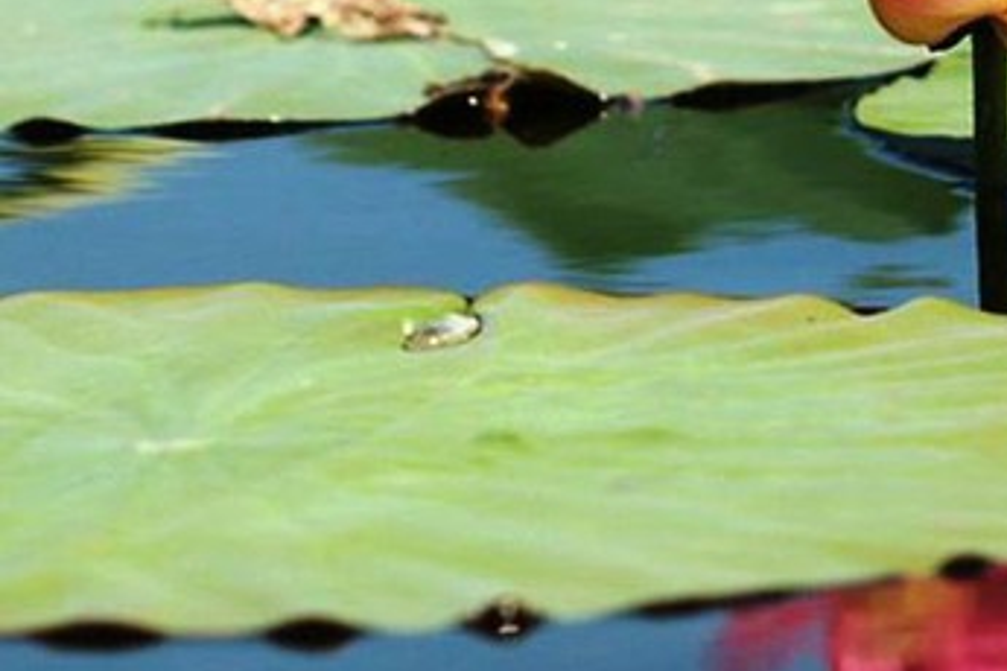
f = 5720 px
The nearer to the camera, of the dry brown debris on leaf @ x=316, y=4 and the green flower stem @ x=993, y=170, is the green flower stem.
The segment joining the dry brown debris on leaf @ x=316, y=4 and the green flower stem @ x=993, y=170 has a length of 11.9 in.
